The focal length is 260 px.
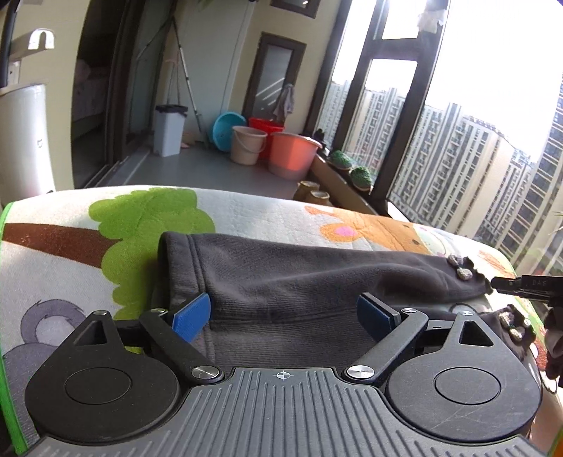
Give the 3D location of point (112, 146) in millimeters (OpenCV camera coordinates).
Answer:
(-1041, -531, 1317)

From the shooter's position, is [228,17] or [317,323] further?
[228,17]

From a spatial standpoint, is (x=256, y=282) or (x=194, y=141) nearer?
(x=256, y=282)

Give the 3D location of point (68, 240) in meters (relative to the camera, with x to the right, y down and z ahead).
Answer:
(-0.198, 0.007, 0.186)

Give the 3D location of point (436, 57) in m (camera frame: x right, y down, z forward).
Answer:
(0.803, -0.915, 0.980)

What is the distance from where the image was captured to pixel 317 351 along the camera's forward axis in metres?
0.174

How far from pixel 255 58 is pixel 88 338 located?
253.3 centimetres

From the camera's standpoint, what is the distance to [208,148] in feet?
7.057

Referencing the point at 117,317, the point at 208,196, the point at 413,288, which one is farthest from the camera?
the point at 208,196

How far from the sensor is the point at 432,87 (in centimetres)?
109.2

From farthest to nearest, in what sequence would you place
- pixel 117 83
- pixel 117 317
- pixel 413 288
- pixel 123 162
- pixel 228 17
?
1. pixel 228 17
2. pixel 123 162
3. pixel 117 83
4. pixel 413 288
5. pixel 117 317

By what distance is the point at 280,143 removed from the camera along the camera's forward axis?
1921 millimetres

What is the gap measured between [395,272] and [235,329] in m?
0.165

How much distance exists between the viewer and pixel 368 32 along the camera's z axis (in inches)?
56.38

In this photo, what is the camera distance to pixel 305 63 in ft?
6.975

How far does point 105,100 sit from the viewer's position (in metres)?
1.150

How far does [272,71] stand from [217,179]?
1.262m

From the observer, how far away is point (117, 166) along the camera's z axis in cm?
138.0

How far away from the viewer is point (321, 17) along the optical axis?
1.864 metres

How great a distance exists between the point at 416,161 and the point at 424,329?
1415mm

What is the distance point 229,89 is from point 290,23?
2.876 ft

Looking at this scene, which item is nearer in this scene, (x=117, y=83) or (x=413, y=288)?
(x=413, y=288)

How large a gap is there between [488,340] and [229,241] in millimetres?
224
